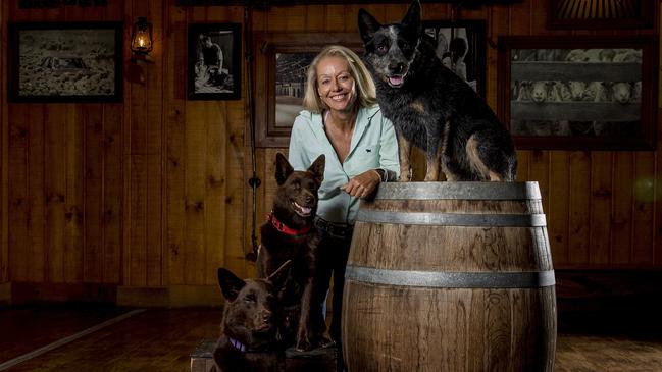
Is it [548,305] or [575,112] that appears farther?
[575,112]

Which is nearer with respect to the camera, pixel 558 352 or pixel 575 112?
pixel 558 352

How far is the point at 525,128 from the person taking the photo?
220 inches

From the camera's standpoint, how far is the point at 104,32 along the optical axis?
585cm

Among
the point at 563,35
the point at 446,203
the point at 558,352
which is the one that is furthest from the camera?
the point at 563,35

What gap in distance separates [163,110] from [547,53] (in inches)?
121

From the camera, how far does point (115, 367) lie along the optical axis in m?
3.66

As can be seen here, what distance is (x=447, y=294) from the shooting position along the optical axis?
6.46 ft

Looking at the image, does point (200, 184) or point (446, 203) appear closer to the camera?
point (446, 203)

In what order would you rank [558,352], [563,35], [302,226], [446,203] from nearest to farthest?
[446,203]
[302,226]
[558,352]
[563,35]

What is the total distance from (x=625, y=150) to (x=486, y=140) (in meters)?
3.92

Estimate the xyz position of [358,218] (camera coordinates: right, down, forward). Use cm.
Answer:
(9, 10, 228)

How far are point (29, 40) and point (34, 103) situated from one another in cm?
53

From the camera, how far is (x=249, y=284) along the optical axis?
7.31 ft

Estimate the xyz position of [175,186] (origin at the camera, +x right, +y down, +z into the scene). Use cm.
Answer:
(-125, 0, 575)

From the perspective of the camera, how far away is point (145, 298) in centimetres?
578

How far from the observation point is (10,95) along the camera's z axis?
5.89m

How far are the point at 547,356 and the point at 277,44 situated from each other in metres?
4.09

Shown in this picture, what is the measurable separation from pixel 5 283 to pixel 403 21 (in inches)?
195

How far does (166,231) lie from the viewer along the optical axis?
578cm

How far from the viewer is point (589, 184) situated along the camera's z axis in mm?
5586

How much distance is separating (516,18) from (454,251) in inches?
160

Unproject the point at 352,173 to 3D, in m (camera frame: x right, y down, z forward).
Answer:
(0.08, -0.05, 2.75)
